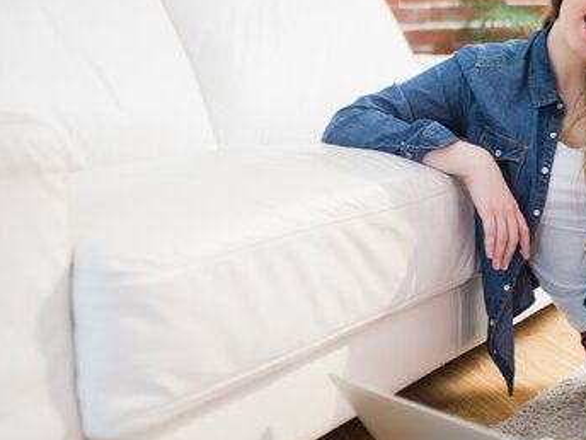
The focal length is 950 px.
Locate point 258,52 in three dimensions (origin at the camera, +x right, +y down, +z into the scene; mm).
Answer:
(-77, -372, 2104)

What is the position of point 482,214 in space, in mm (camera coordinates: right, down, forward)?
(314, -10, 1557)

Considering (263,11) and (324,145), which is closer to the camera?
(324,145)

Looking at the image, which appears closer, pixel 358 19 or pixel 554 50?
pixel 554 50

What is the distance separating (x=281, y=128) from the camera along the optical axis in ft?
6.76

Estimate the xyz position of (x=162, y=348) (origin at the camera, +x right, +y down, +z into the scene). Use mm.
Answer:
(-149, 147, 1094)

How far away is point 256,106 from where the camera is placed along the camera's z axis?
205cm

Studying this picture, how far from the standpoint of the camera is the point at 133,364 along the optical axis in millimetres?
1072

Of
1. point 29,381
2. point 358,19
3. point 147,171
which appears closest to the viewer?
point 29,381

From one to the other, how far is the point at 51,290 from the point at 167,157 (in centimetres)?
79

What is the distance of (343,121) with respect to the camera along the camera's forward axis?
175 cm

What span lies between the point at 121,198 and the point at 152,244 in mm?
230

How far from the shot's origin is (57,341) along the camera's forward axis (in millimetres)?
1056

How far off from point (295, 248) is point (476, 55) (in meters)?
0.63

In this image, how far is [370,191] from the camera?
4.78 feet

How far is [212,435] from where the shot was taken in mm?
1236

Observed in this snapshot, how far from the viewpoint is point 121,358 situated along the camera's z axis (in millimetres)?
1064

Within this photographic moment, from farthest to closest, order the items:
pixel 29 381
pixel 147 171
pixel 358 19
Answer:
pixel 358 19
pixel 147 171
pixel 29 381

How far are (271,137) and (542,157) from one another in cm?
65

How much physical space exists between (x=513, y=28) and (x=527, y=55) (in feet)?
5.51

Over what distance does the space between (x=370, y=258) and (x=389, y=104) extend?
1.36 feet

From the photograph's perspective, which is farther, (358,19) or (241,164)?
(358,19)

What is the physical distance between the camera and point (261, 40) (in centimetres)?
212
